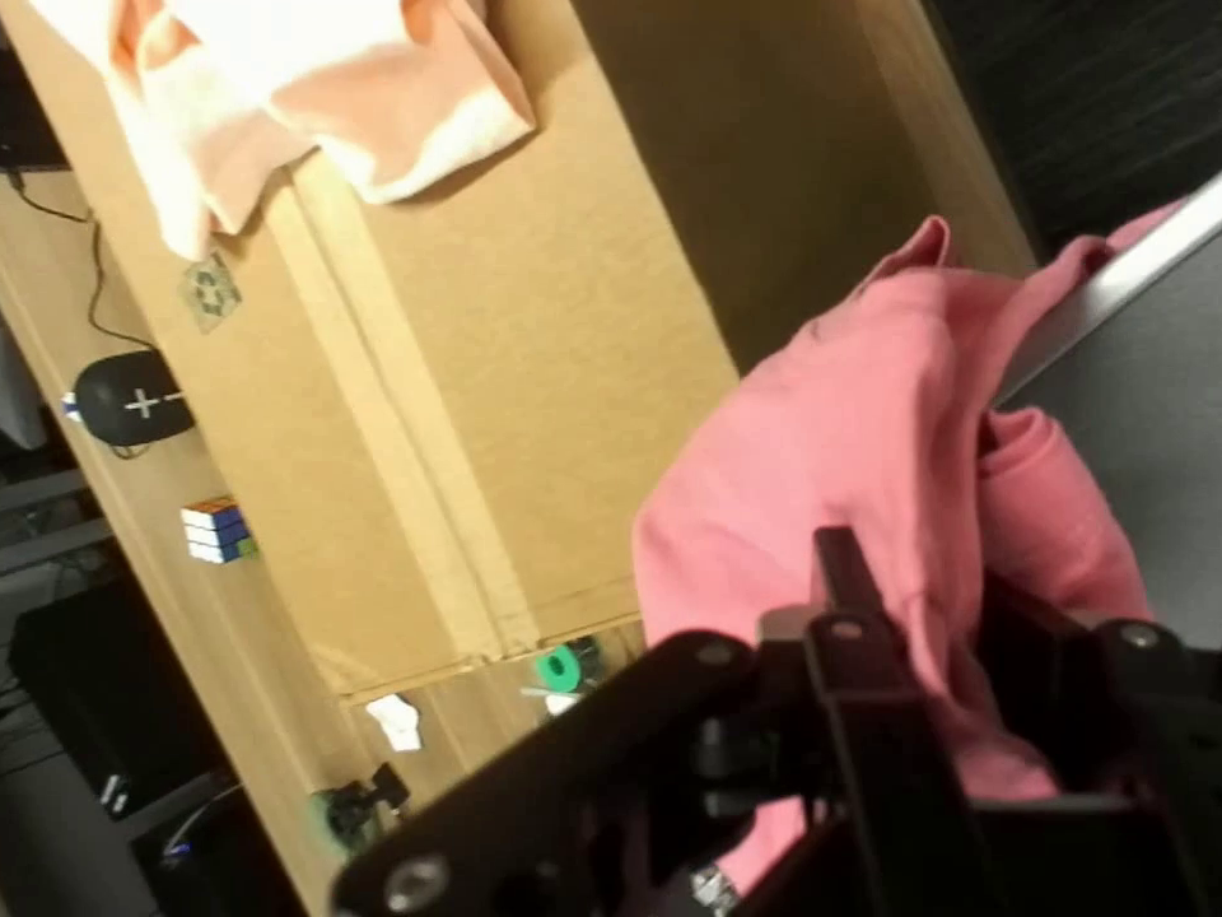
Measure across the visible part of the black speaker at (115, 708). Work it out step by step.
True size ~ 53.7 cm
Endpoints: (60, 599), (161, 797)
Size in the image = sqrt((161 - 60)**2 + (797 - 599)**2) = 222 px
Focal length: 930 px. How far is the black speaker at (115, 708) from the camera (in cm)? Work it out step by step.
Depth = focal length * true size / size in the image = 930 * 53.7 / 222 = 225.0 cm
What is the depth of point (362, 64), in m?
0.314
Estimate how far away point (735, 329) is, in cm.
33.3
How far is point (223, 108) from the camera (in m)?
0.379
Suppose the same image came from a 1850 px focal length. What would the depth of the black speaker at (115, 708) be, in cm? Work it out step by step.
Depth = focal length * true size / size in the image = 1850 * 53.7 / 222 = 447.5 cm
